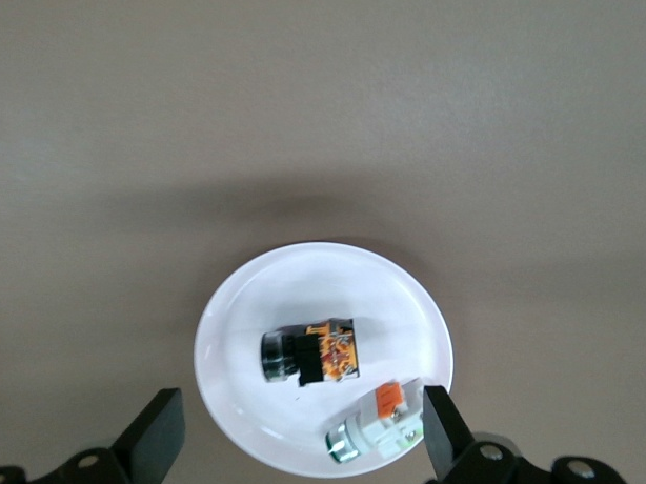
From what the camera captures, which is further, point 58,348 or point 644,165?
point 58,348

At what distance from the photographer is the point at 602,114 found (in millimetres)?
261

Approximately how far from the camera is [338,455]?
0.291 m

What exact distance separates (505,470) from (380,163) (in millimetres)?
211

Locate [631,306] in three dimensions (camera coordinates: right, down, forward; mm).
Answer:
(222, 46, 286)

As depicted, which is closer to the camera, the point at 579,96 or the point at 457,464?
the point at 457,464

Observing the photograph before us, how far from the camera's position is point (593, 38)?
0.252 metres

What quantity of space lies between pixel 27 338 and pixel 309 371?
229 mm

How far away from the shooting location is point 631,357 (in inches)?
11.57

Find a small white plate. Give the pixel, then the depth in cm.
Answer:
(306, 282), 29.1 cm

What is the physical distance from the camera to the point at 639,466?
312mm

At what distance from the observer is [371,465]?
302mm

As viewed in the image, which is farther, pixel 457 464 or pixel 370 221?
pixel 370 221

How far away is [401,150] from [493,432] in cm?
23.0

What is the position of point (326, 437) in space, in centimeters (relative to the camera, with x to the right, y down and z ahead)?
(0.3, 14.6, 30.2)

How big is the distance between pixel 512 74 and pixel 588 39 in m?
0.049

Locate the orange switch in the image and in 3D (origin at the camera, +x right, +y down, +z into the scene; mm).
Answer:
(310,354), at (-8, 76, 276)

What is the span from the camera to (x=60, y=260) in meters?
0.306

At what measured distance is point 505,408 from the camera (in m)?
0.309
